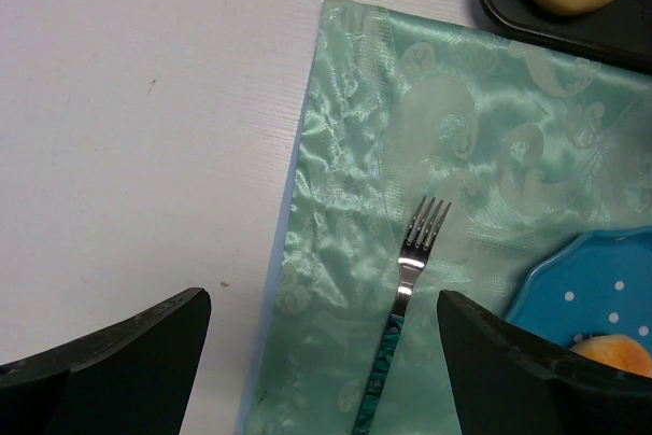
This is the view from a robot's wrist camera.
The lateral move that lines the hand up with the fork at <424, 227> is 7.5 cm right.
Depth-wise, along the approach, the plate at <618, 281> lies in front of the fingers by 11.7 cm.
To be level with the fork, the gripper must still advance 14.9 cm.
